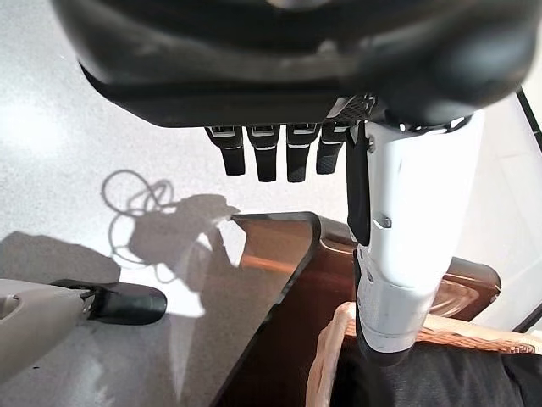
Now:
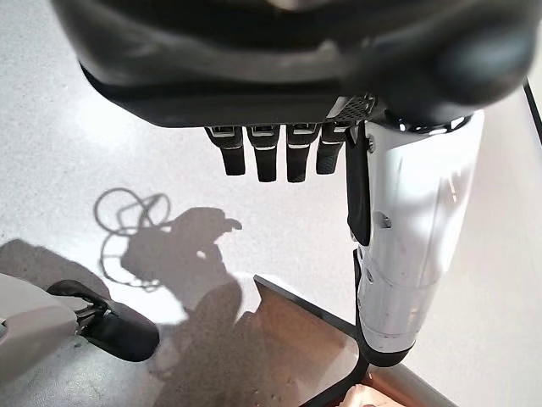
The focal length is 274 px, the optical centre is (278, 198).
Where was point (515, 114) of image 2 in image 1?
out of view
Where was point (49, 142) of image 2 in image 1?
out of view
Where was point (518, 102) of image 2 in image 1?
out of view
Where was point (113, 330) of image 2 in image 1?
[120, 305]
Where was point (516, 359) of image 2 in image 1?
[479, 203]
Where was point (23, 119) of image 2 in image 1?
out of view
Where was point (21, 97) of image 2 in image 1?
out of view
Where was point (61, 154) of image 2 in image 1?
out of view
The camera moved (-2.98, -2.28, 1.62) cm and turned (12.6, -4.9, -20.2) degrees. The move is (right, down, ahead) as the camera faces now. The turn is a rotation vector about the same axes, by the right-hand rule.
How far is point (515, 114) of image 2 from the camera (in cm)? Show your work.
Same point in image 1: out of view, so can't triangulate
Depth by eye ≈ 117.5 cm
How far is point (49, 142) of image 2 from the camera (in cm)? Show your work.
Same point in image 1: out of view, so can't triangulate
Depth by eye ≈ 45.2 cm
